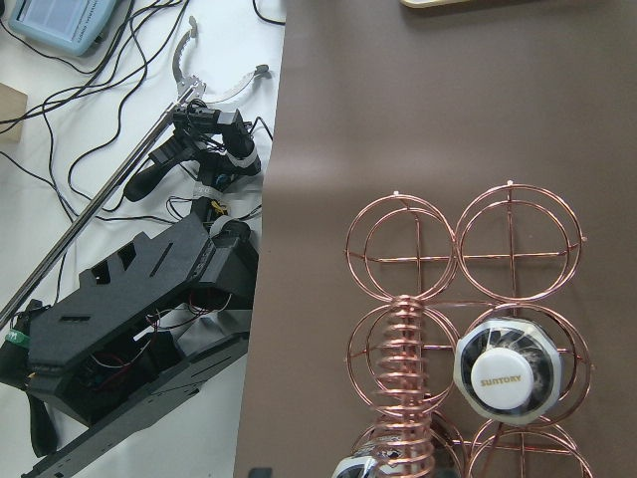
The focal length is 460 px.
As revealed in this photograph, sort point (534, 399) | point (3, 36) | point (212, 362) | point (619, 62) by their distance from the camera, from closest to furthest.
point (534, 399) → point (619, 62) → point (212, 362) → point (3, 36)

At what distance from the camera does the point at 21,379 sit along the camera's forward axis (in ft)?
2.153

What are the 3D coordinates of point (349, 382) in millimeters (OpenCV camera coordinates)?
(32, 147, 482)

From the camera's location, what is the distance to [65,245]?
702mm

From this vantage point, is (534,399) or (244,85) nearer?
(534,399)

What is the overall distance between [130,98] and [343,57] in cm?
41.4

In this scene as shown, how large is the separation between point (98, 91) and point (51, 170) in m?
0.161

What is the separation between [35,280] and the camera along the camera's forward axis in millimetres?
701

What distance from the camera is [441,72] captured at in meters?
0.493

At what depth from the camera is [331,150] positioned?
522 mm

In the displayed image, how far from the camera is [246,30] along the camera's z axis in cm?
70.4

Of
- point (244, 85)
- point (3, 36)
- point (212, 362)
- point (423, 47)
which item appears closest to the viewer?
point (423, 47)

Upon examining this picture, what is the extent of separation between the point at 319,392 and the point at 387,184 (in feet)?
0.765

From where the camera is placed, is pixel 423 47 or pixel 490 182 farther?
pixel 423 47

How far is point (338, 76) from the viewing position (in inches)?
20.93

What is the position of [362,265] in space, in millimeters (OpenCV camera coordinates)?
(47, 25, 494)

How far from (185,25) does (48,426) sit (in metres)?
0.671

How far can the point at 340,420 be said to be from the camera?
0.480 m

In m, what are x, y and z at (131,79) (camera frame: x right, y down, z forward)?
(-0.313, -0.271, 0.773)

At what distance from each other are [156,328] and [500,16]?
0.536 meters

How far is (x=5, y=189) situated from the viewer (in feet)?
2.745

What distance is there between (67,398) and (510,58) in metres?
0.592

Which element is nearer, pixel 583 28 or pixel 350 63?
pixel 583 28
